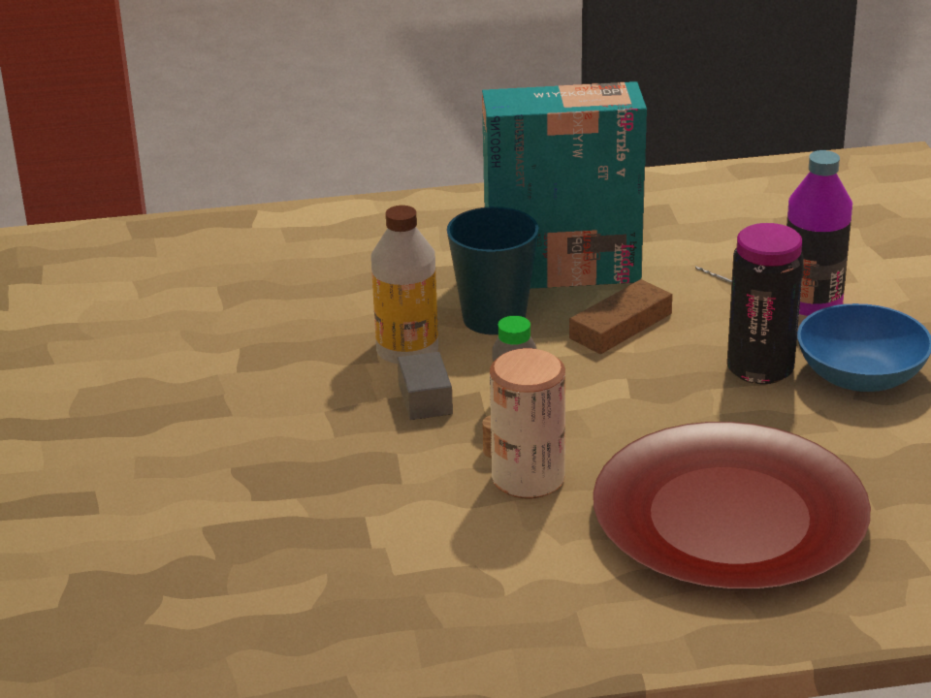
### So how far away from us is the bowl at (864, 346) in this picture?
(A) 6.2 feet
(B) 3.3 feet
(A)

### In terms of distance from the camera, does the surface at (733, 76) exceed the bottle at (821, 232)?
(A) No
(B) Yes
(B)

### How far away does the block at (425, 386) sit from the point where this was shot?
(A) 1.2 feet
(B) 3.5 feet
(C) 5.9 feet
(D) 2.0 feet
(C)

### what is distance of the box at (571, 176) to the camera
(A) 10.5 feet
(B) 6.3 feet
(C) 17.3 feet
(B)

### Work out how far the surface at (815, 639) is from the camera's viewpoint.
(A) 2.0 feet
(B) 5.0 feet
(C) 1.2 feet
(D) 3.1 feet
(B)

